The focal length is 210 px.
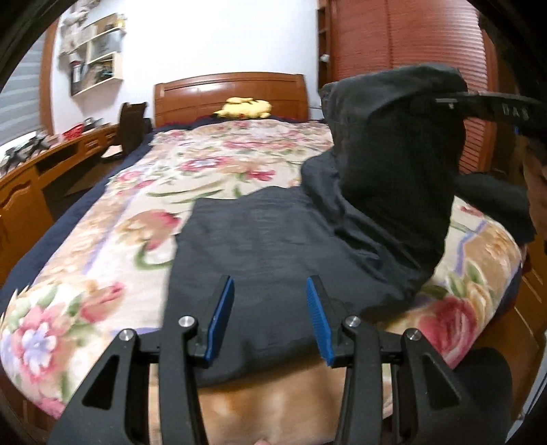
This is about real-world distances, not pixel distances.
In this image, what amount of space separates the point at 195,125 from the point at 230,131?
0.350 metres

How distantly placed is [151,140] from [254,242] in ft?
4.908

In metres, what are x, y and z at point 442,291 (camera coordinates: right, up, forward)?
(0.227, -0.085, 0.202)

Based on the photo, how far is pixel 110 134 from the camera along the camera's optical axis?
1.353m

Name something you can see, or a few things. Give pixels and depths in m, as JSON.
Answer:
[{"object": "floral blanket", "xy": [103, 274], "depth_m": 0.252}, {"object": "wooden headboard", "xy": [232, 92], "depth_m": 1.625}, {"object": "yellow plush toy", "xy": [244, 108], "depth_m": 1.538}]

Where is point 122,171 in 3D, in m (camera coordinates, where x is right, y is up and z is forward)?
(-0.667, 0.250, 0.737)

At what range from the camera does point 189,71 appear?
1.468 m

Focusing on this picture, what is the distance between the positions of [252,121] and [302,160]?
104.5cm

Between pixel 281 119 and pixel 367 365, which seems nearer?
pixel 367 365

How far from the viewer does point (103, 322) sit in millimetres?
173

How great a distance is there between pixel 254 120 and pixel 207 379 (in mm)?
1746

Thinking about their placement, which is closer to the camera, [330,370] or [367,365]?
[367,365]

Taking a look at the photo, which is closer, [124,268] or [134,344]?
[134,344]

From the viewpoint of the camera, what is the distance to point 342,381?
0.437 ft

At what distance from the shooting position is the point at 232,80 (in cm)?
158.8

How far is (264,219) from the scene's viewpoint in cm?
31.2

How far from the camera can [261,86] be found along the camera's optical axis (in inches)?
65.70

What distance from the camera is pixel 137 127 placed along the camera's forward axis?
1150mm
